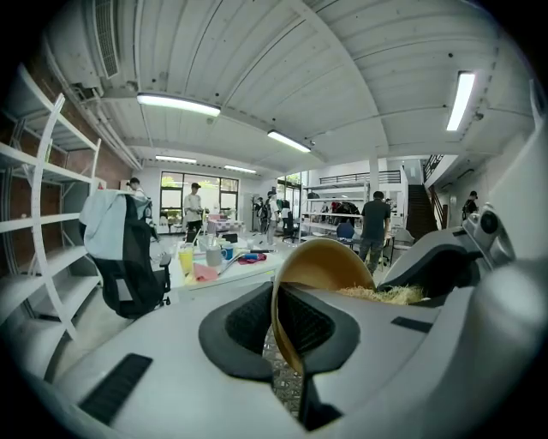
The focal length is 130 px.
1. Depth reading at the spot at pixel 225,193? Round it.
5.4m
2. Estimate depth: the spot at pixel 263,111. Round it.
2.0m
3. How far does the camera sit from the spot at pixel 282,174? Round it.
5.1m
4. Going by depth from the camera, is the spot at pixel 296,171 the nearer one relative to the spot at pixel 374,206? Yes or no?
no
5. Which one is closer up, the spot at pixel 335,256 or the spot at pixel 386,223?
the spot at pixel 335,256
